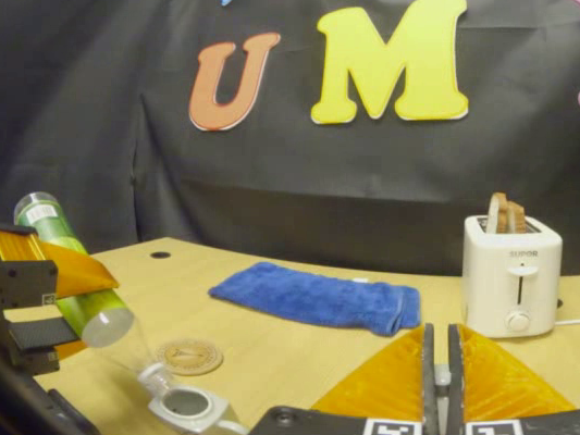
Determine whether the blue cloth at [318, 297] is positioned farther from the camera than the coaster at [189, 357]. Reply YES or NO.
YES.
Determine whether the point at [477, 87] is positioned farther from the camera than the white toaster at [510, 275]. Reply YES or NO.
YES.
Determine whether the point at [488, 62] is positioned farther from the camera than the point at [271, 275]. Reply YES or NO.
NO.
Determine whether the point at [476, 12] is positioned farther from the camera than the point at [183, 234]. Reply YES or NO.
NO.
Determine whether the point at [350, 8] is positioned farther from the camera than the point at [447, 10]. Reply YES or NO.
YES.
